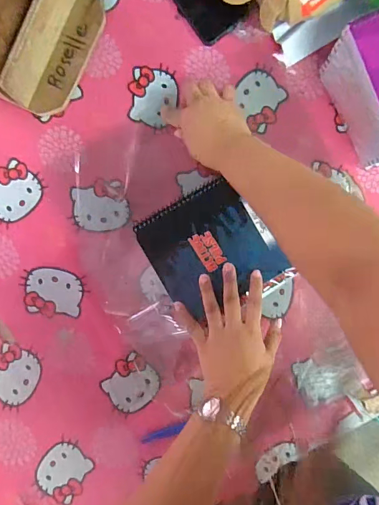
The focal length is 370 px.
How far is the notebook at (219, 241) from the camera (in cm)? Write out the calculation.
Endpoints: (200, 186), (278, 319)
Physical size ≈ 19.7 cm
Size in the image = √((278 - 200)² + (319 - 186)²) = 154 px
Distance from the camera = focal length · physical size / size in the image = 370 · 19.7 / 154 = 47.3 cm
